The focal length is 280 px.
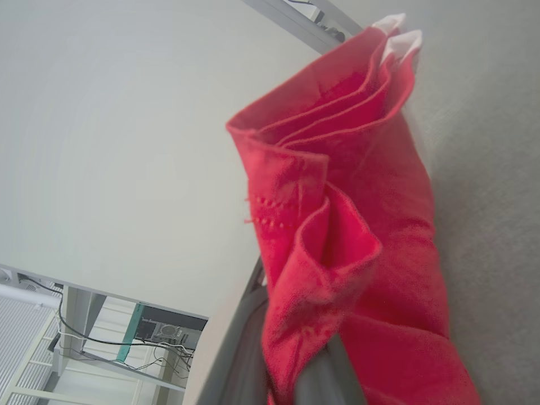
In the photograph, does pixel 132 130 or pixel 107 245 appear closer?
pixel 132 130

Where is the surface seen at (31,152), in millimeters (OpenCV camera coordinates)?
(-556, -117, 644)

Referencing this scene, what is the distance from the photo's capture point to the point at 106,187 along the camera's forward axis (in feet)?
2.355

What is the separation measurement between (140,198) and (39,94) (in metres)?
0.306

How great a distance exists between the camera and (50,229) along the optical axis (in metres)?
0.760

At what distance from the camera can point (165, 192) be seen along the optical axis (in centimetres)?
73.6

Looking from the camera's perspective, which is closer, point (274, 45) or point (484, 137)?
point (484, 137)

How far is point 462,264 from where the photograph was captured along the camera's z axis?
0.488 ft

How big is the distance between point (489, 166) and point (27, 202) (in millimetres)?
948

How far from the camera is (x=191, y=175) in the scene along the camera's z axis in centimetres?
70.6

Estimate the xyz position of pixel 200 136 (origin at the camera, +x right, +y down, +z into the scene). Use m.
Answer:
(-0.159, -0.151, 0.638)

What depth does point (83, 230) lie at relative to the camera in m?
0.800

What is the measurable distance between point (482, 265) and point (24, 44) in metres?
0.739

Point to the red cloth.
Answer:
(347, 225)

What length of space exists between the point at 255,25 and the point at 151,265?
71.7cm

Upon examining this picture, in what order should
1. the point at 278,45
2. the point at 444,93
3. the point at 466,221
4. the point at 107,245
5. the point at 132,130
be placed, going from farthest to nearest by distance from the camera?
1. the point at 107,245
2. the point at 132,130
3. the point at 278,45
4. the point at 444,93
5. the point at 466,221

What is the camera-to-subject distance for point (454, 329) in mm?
137

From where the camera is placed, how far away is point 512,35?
0.188m
